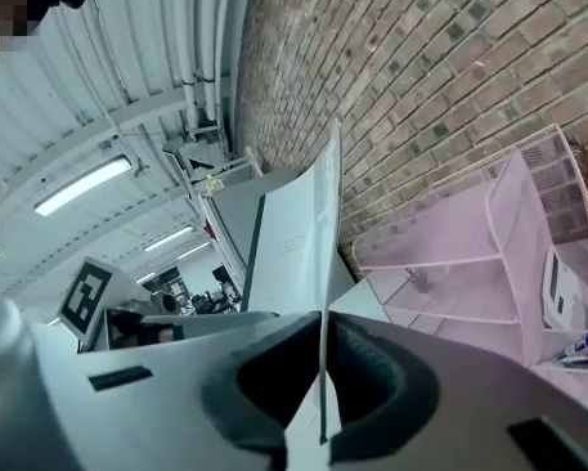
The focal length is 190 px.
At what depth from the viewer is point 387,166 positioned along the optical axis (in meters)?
0.604

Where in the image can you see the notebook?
(301, 241)

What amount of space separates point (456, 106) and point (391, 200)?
39.5 cm

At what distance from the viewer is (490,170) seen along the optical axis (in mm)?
314

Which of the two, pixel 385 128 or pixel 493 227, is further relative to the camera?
pixel 385 128

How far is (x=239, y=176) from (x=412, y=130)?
150.5 cm

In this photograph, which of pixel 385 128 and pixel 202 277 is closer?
pixel 385 128

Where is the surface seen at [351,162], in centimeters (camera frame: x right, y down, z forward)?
(23.8, -30.5, 75.0)

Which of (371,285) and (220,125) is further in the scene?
(220,125)

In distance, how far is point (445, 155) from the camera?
0.406 m

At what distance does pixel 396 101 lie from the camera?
0.446m

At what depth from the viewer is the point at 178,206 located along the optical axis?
11.884 ft

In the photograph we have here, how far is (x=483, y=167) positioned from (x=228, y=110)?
7.707 feet

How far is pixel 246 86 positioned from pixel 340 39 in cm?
105.9

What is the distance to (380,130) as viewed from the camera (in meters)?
0.555

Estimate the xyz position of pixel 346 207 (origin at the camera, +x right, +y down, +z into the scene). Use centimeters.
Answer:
(26.1, -13.7, 93.4)

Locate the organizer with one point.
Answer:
[493,267]

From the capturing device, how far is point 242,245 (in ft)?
3.164

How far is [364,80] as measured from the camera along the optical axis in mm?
495
